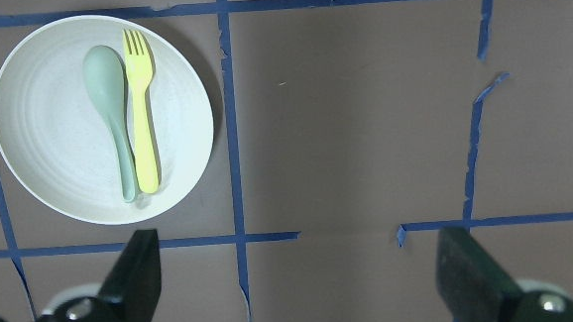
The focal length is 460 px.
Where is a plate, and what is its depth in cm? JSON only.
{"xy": [56, 145], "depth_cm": 45.0}
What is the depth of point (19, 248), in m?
0.485
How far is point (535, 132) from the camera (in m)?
0.460
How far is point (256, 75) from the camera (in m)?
0.436
